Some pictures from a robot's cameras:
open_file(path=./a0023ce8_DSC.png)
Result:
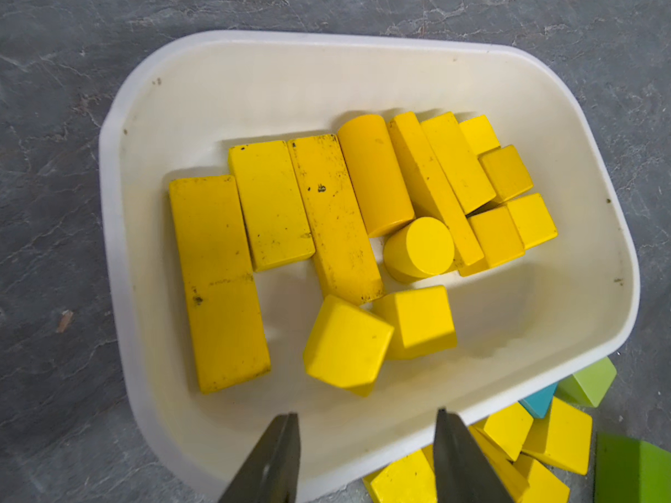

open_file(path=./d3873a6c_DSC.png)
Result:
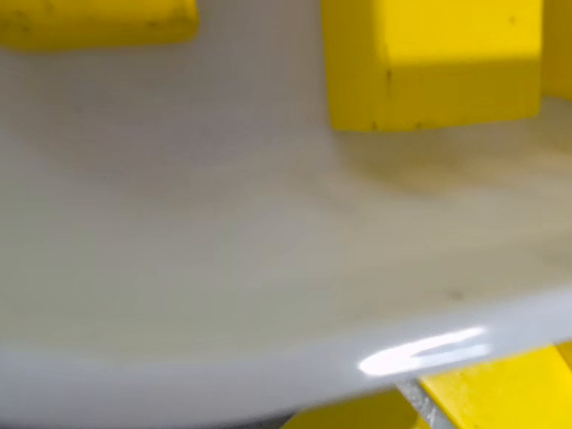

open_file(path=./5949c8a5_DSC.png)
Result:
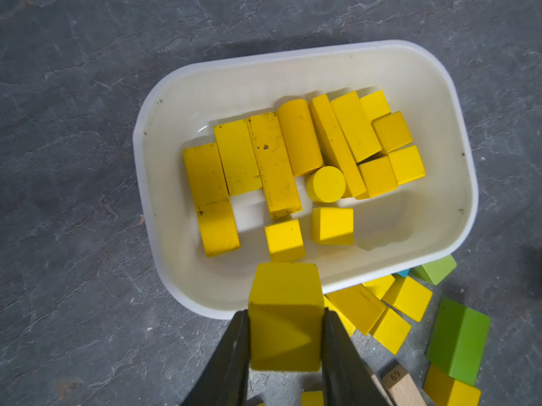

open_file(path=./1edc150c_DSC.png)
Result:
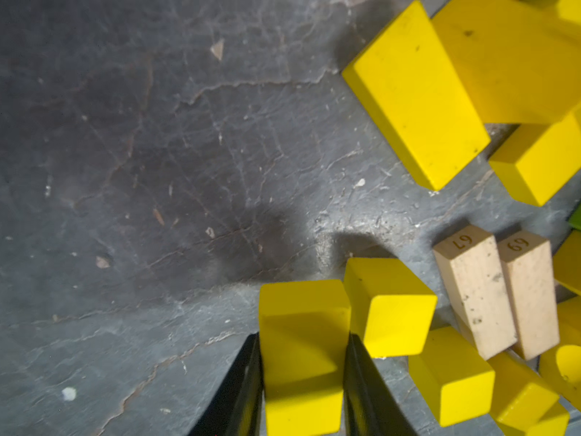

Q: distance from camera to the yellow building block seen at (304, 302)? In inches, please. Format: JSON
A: {"result_in": 3.3}
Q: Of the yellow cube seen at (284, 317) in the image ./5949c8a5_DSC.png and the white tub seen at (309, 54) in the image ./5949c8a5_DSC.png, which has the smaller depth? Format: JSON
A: {"result": "yellow cube"}
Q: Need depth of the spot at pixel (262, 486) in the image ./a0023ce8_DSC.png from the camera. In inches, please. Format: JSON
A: {"result_in": 2.9}
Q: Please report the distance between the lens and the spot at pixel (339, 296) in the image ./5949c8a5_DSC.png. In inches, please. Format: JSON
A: {"result_in": 8.0}
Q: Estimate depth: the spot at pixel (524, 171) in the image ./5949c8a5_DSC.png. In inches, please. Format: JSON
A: {"result_in": 9.7}
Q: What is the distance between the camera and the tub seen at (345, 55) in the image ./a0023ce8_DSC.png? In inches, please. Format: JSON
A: {"result_in": 6.6}
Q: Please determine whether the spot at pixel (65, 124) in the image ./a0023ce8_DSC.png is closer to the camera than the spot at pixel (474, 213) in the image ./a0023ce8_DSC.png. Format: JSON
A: {"result": true}
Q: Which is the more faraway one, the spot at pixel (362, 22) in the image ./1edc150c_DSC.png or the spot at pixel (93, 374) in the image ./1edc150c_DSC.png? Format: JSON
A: {"result": "spot at pixel (93, 374) in the image ./1edc150c_DSC.png"}
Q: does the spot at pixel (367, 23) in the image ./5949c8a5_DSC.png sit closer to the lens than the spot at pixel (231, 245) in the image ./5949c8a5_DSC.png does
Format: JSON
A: {"result": false}
